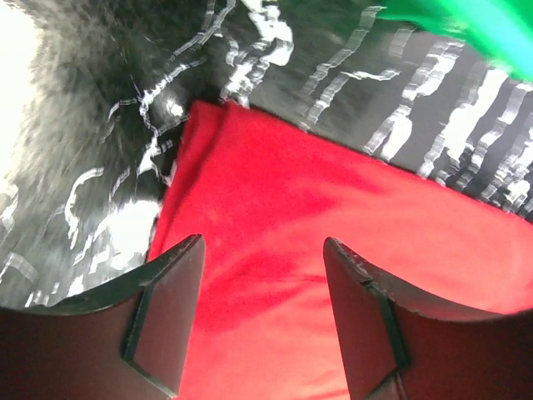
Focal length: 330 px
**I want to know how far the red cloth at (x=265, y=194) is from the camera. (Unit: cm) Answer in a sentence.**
The red cloth at (x=265, y=194) has a depth from the camera of 17.8 centimetres.

